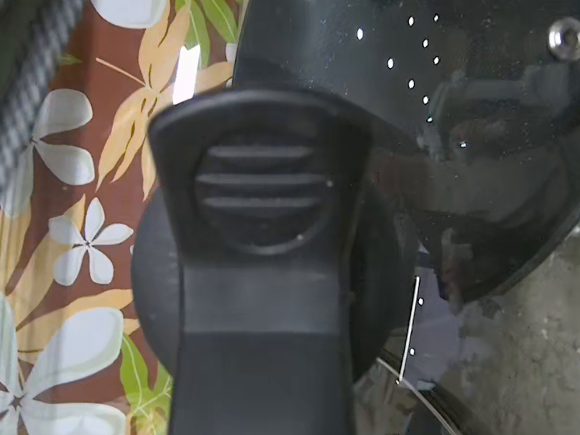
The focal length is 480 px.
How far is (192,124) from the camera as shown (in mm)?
76

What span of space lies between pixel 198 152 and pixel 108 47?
21.88 inches

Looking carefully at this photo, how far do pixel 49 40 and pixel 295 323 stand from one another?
0.245ft

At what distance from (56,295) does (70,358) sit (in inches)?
2.87

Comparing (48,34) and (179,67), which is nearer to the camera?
(48,34)

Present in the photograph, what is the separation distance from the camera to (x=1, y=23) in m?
0.092

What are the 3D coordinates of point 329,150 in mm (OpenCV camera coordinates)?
(6, -10, 79)

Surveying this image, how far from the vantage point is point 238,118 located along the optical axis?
76mm

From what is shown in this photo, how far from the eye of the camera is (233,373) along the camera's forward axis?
3.13 inches

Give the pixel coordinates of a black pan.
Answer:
[473,1]

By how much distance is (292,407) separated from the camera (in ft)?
0.257

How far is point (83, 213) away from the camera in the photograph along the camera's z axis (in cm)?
55.7

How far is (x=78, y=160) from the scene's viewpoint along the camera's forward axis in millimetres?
550

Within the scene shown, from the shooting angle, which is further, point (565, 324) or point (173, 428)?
point (565, 324)

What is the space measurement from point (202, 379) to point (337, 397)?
0.072 ft

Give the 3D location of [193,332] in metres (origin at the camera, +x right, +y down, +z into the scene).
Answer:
(-0.016, 0.018, 0.081)

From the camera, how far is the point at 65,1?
0.319ft

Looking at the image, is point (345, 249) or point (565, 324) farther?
point (565, 324)
